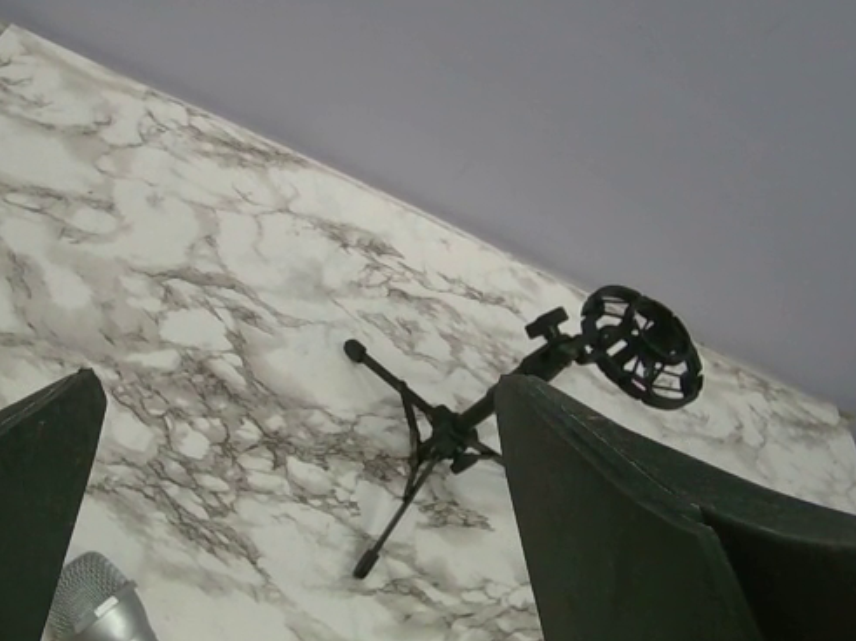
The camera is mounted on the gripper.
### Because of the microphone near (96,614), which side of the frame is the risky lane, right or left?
left

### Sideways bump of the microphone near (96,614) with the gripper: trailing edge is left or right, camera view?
right

